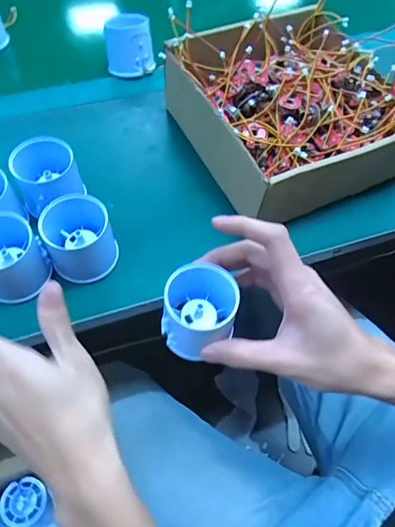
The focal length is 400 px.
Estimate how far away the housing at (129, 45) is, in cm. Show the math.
Edge pixels: (129, 13), (130, 79)
Physical size ≈ 7.5 cm
Apparent size = √((130 − 129)² + (79 − 13)²) = 66 px
Depth = focal length × physical size ÷ apparent size = 400 × 7.5 ÷ 66 = 45.5 cm
